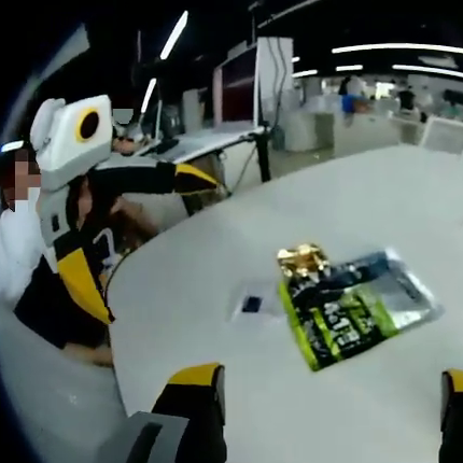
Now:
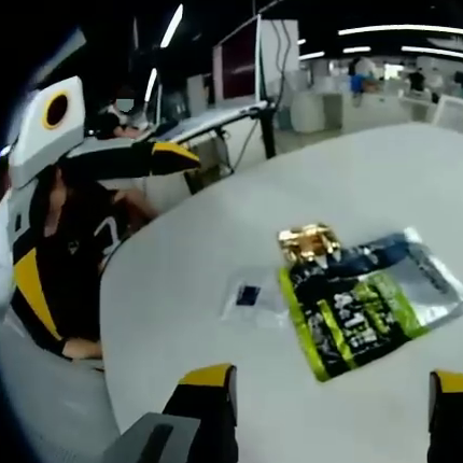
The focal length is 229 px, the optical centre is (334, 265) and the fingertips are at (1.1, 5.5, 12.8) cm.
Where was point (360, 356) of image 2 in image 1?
[345, 351]
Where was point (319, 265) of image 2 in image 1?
[311, 279]
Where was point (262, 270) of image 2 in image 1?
[263, 283]
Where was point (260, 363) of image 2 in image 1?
[260, 359]
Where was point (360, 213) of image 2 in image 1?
[347, 234]
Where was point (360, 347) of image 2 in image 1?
[345, 344]
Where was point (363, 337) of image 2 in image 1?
[348, 337]
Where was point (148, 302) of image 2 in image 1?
[156, 309]
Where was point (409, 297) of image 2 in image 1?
[387, 305]
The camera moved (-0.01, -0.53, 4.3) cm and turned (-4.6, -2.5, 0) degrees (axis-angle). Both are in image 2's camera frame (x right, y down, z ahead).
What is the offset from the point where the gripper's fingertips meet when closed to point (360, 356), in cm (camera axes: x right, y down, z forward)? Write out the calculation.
In image 1: (345, 351)
Lens distortion: small
Corrected for the turn = (345, 351) rotated by (4.6, 2.5, 0) degrees = (355, 331)
Shift in y = 331 − 356 = -25 px
Pixels from centre = 331 − 265 = 66 px
Depth = (focal length × move down − pixels from centre × move ahead) / shift = (229 × (-0.53) − 66 × 4.3) / (-25) = (-121.37 − 283.8) / (-25) = -405.17 / (-25) = 16.2 cm
Right of the camera ≈ 1.9 cm
Down from the camera ≈ 6.8 cm
From the fingertips = (right, down, depth) − fingertips = (1.9, 6.8, 16.2) − (1.1, 5.5, 12.8) = (0.8, 1.3, 3.4) cm
Between the fingers? no
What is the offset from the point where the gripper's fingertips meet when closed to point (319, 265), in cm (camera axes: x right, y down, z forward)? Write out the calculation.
In image 1: (311, 279)
Lens distortion: small
Corrected for the turn = (311, 279) rotated by (4.6, 2.5, 0) degrees = (321, 261)
Shift in y = 261 − 265 = -4 px, too small to triangulate
Estimated depth ≈ 22.8 cm
Right of the camera = (x − centre x) × depth / focal length = (319 − 334) × 22.8 / 229 = -1.5 cm
Down from the camera = (y − centre y) × depth / focal length = (265 − 265) × 22.8 / 229 = 0.0 cm
From the fingertips = (right, down, depth) − fingertips = (-1.5, 0.0, 22.8) − (1.1, 5.5, 12.8) = (-2.6, -5.5, 10.0) cm
Between the fingers? no
